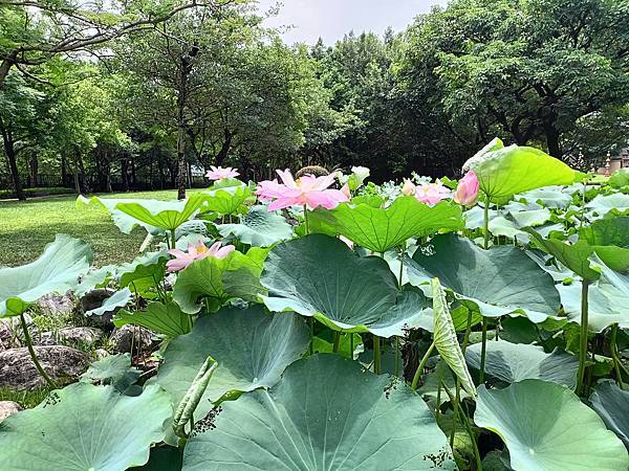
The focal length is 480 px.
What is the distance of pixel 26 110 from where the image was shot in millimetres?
11023

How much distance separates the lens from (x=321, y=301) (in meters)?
0.58

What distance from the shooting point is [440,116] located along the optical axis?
53.9ft

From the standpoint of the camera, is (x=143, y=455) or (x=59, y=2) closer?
(x=143, y=455)

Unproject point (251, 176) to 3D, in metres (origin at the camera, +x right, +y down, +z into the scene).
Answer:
(-2.74, -2.56, 20.83)

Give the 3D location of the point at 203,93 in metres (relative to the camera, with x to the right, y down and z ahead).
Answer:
(-2.24, -2.88, 9.77)

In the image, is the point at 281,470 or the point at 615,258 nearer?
the point at 281,470

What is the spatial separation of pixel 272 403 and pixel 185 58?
31.7 ft

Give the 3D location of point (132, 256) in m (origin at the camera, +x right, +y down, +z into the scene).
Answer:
(-1.96, 0.23, 5.20)

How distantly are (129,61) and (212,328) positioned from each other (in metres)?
9.53

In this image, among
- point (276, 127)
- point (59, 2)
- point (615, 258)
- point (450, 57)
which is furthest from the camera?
point (450, 57)

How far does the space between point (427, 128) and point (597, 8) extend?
22.1 feet

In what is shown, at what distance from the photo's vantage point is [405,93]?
54.7 ft

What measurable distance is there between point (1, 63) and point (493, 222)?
8.62 m

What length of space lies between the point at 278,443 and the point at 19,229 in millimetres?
8519

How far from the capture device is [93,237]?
6.83 metres

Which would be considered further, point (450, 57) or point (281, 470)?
point (450, 57)

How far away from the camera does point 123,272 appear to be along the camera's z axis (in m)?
0.87

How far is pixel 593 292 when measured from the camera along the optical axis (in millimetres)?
631

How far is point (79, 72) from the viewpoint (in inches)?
372

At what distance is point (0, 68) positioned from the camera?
6.73 m

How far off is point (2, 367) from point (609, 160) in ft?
62.8

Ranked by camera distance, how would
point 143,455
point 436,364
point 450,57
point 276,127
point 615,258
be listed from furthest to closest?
point 450,57
point 276,127
point 436,364
point 615,258
point 143,455
